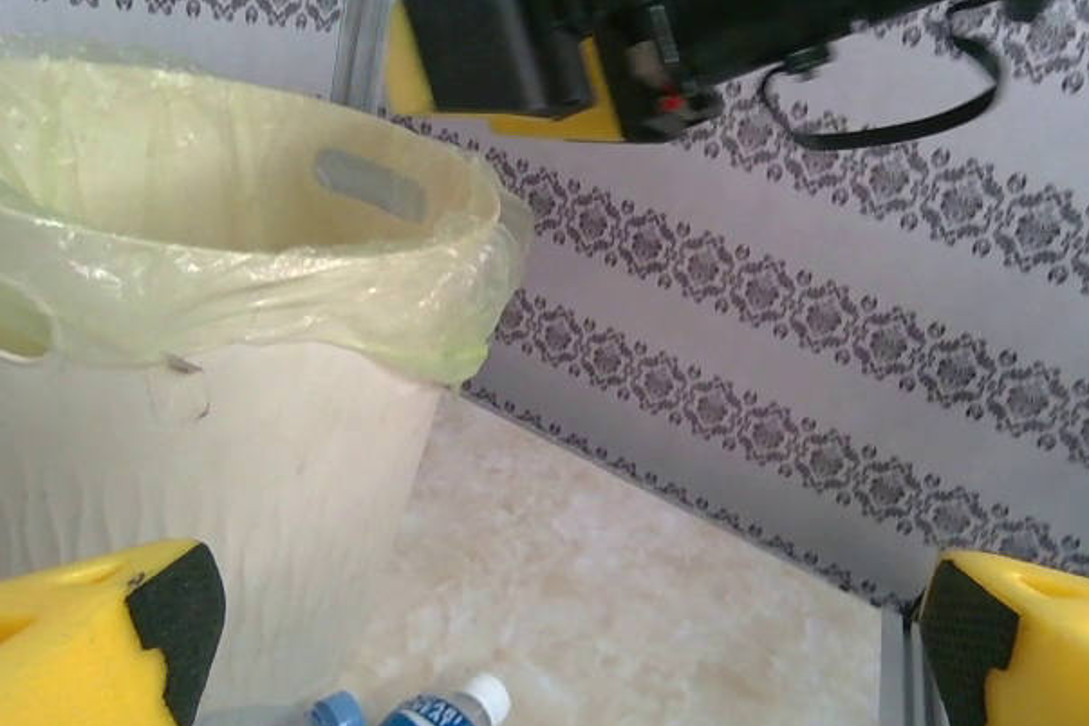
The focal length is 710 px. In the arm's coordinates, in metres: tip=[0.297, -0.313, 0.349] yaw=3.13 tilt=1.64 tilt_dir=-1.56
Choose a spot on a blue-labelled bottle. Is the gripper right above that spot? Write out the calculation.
Blue-labelled bottle: at (425, 723)
Going straight down, the gripper lands: below the image
Gap right in the image ~ -0.002 m
Gap up in the image ~ 0.175 m
Image right, in the arm's axes = (cos(yaw), sin(yaw)) = (cos(3.13), sin(3.13)) = (-1.000, 0.012)
Image up, in the arm's axes = (-sin(yaw), cos(yaw)) = (-0.012, -1.000)
Move = gap right * image right + gap up * image up = -0.002 * (-1.000, 0.012) + 0.175 * (-0.012, -1.000) = (0.000, -0.175) m
Target = tip + move = (0.297, -0.313) + (0.000, -0.175) = (0.297, -0.488) m
Distance to move = sqrt(0.000**2 + (-0.175)**2) = 0.175 m
Lined up (within 0.02 m)? 0.175 >= 0.02, so no
